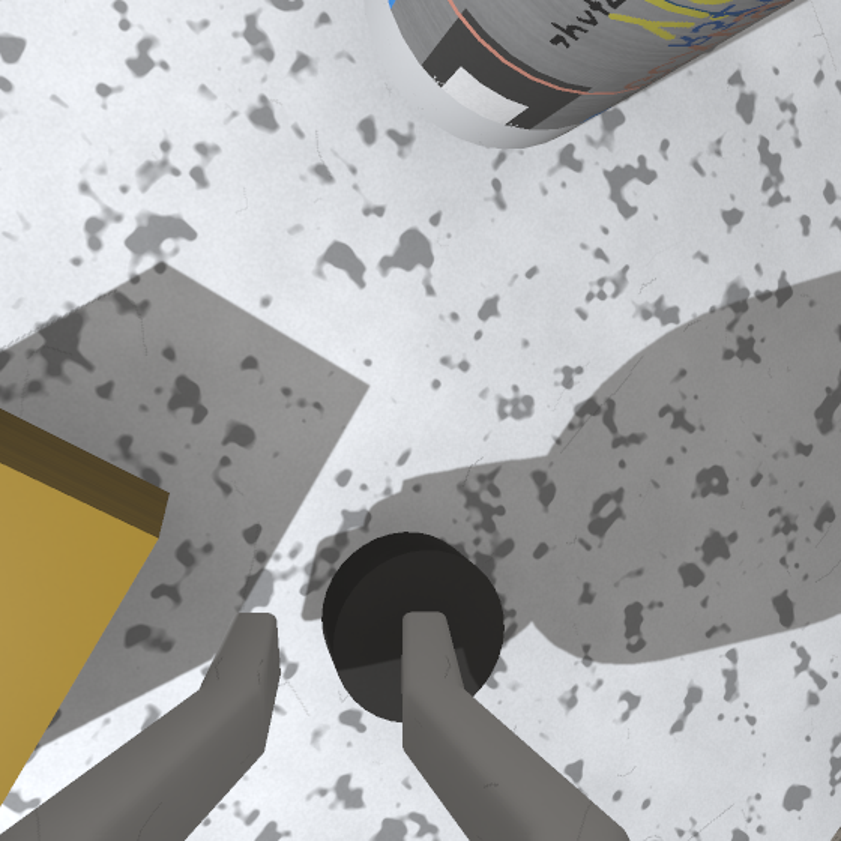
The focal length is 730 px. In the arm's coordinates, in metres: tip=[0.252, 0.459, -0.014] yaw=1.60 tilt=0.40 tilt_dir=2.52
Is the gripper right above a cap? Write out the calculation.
Cap: pixel (395, 590)
Spot straight below the gripper: (337, 638)
Gap right in the picture: about 0.012 m
Gap up in the picture: about 0.009 m
Picture right, in the arm's axes = (cos(yaw), sin(yaw)) = (cos(1.60), sin(1.60)) = (-0.029, 1.000)
Picture up, in the arm's axes = (-sin(yaw), cos(yaw)) = (-1.000, -0.029)
Move = gap right * picture right + gap up * picture up = 0.012 * (-0.029, 1.000) + 0.009 * (-1.000, -0.029) = (-0.009, 0.012) m
Target = tip + move = (0.252, 0.459) + (-0.009, 0.012) = (0.243, 0.471) m
Length of the move = sqrt((-0.009)^2 + 0.012^2) = 0.015 m
Lined up (within 0.02 m)? 0.015 < 0.02, so yes
